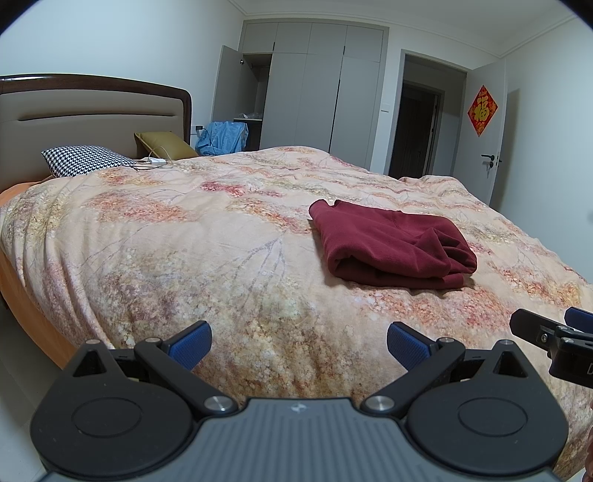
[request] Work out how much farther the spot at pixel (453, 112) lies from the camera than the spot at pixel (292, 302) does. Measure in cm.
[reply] 310cm.
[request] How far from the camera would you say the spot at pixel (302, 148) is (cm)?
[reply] 180cm.
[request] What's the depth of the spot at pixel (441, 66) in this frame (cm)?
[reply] 239cm.
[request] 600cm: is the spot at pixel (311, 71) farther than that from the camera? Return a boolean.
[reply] False
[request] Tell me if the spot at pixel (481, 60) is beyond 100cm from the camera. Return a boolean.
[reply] True
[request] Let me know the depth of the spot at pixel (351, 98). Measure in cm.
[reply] 268cm.
